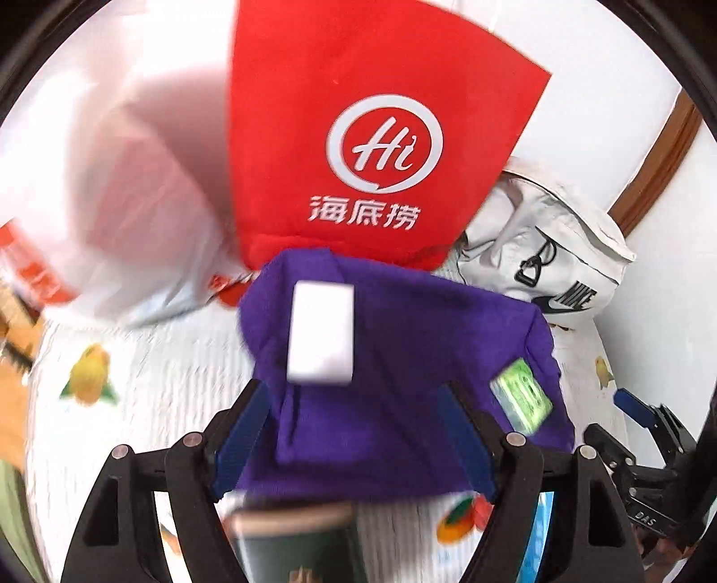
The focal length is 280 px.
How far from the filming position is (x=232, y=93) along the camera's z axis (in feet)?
0.398

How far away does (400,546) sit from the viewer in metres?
0.170

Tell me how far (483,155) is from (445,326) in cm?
18.2

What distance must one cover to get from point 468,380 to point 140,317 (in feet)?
1.065

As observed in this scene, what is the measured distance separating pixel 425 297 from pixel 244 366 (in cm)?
19.6

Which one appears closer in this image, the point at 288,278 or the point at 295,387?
the point at 295,387

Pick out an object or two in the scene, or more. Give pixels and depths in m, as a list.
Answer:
- white block [320,331]: 0.216 m
- counter [170,381]: 0.198 m
- white plastic bag [135,188]: 0.120 m

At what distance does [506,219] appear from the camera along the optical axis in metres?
0.259

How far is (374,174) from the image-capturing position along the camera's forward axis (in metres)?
0.193

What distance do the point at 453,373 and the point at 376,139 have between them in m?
0.226

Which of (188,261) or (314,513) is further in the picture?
(188,261)

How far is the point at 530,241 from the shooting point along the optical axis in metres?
0.260

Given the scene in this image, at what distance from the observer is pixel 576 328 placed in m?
0.374

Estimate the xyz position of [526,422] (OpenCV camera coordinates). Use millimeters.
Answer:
(180, 116, 229)

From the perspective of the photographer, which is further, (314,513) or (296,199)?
(296,199)

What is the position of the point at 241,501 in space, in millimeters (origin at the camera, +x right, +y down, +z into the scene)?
(-88, 148, 165)

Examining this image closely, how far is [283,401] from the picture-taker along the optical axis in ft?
0.666

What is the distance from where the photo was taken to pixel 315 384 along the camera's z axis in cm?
22.7
